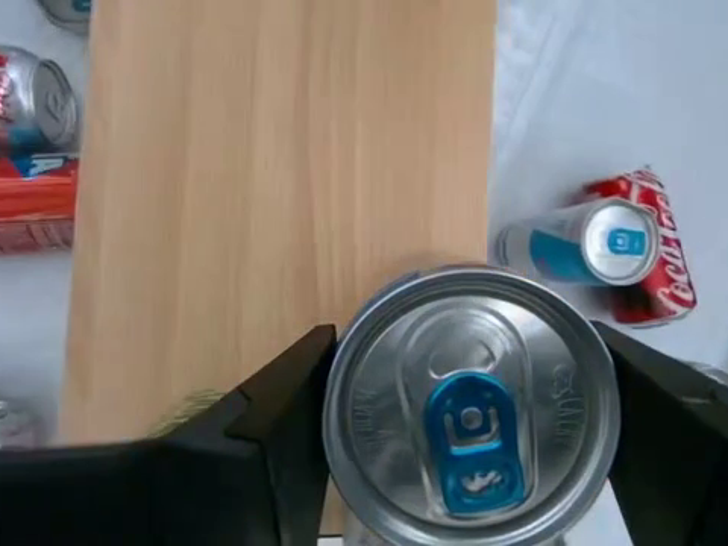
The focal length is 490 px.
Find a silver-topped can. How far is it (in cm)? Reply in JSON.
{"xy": [587, 244], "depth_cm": 28.6}
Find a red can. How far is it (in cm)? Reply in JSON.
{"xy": [0, 197], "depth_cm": 28.9}
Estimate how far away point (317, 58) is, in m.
0.246
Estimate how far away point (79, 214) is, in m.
0.223
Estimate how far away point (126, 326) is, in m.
0.225
